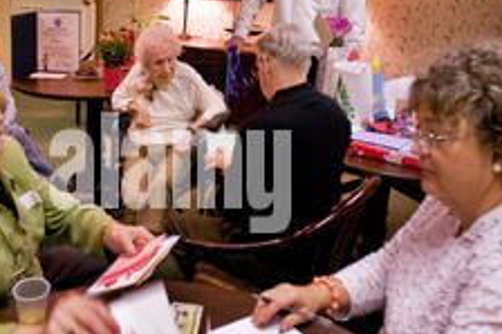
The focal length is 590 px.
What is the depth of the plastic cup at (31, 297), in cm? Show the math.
Edge pixels: (32, 276), (32, 325)
Physical span ~ 9.9 cm
Span in the image = 325 - 276 = 49 px
Depth = focal length * physical span / span in the image = 590 * 9.9 / 49 = 119.2 cm
